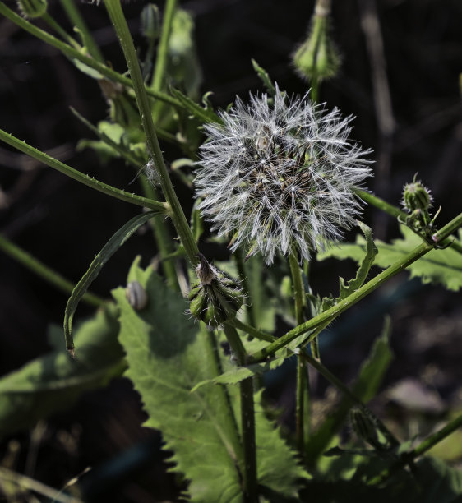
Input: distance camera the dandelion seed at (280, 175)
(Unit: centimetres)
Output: Maybe 21 cm.
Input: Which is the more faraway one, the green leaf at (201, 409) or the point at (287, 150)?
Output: The green leaf at (201, 409) is more distant.
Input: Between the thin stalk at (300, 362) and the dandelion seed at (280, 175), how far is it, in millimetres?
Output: I'd say 45 mm.
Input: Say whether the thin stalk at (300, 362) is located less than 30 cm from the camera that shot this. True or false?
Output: true
